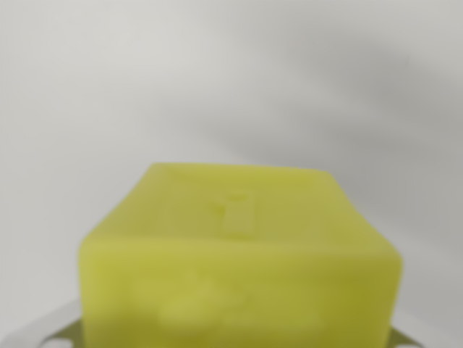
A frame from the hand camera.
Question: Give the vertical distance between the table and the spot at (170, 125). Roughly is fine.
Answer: 0 centimeters

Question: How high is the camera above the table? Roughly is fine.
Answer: 30 centimeters

